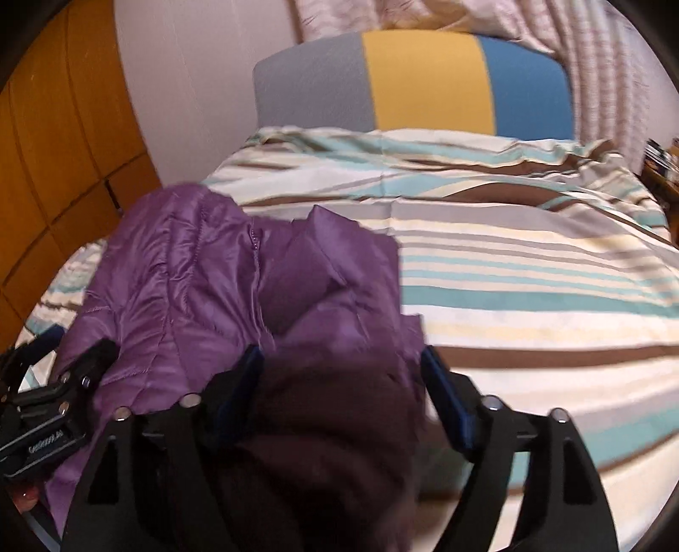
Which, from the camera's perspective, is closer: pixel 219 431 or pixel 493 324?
pixel 219 431

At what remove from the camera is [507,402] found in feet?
0.390

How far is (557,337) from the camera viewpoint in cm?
13.7

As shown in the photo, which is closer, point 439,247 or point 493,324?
point 493,324

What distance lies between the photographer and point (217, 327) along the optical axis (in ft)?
0.399

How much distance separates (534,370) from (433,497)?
0.328 feet

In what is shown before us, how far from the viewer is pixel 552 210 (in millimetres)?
223

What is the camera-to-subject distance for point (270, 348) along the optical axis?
0.119 meters

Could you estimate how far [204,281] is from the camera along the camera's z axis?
12.9 cm

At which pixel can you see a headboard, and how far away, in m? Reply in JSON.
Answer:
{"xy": [424, 80], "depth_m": 0.565}

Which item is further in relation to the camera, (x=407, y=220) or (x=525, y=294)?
(x=407, y=220)

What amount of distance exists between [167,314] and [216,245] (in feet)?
0.159

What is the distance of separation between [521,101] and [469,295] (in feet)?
2.788

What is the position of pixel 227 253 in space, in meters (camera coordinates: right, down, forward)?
(-0.062, -0.018, 0.134)

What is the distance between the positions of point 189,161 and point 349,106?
1024 mm

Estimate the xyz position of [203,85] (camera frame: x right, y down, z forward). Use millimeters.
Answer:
(-656, -968, 859)

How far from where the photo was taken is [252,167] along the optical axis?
53.8cm

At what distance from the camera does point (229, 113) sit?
0.968 metres
